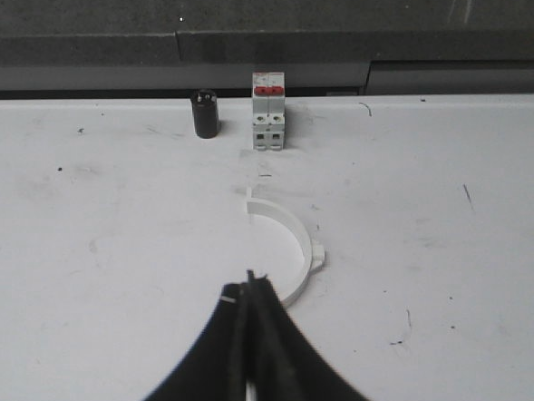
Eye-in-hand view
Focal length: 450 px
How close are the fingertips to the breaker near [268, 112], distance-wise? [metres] Approximately 0.391 m.
